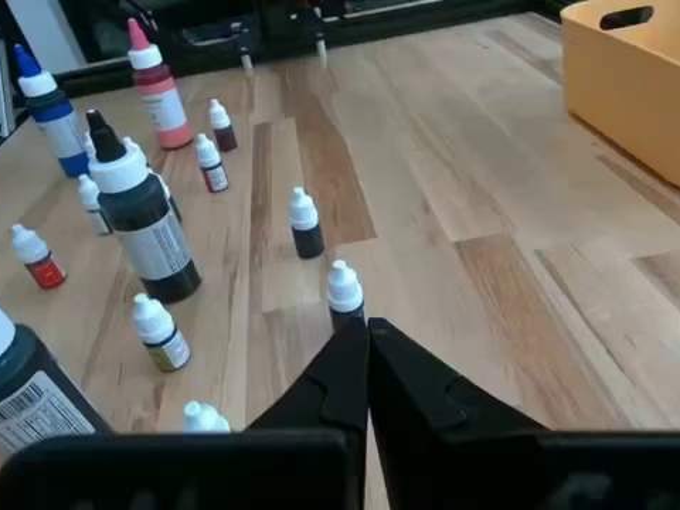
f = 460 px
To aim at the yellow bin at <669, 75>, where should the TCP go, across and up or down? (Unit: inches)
7.5 to the right, 2.4 up

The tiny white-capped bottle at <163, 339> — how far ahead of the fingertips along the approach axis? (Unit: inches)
4.2

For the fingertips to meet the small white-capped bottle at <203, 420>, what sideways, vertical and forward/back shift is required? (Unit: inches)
2.2 to the left, 2.5 down, 1.7 forward

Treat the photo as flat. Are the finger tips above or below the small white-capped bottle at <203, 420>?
above

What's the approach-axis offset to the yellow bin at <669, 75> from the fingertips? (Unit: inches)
7.6

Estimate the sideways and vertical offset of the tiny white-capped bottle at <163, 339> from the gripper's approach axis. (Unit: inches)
3.7 to the left, 2.5 down

